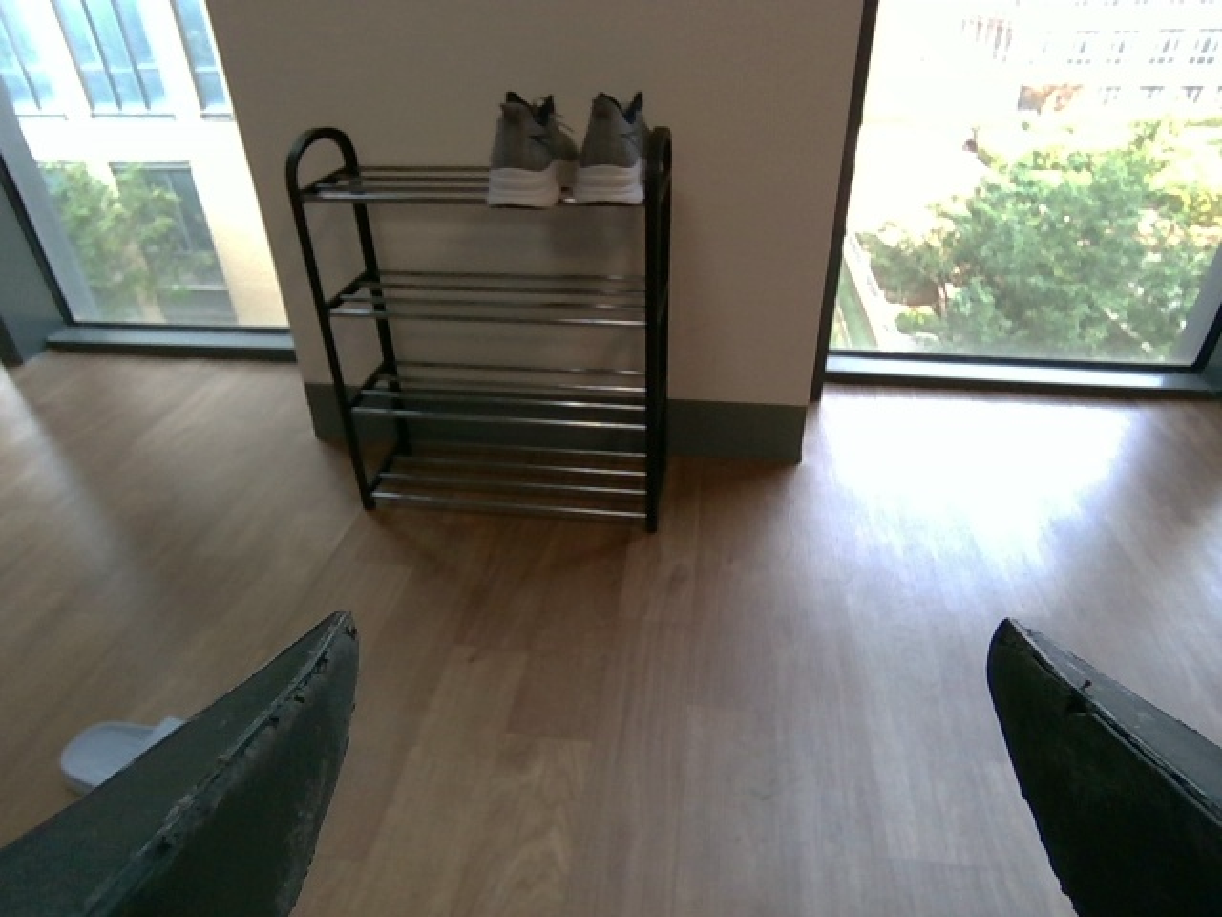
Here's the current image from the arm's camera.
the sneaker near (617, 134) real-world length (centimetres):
11
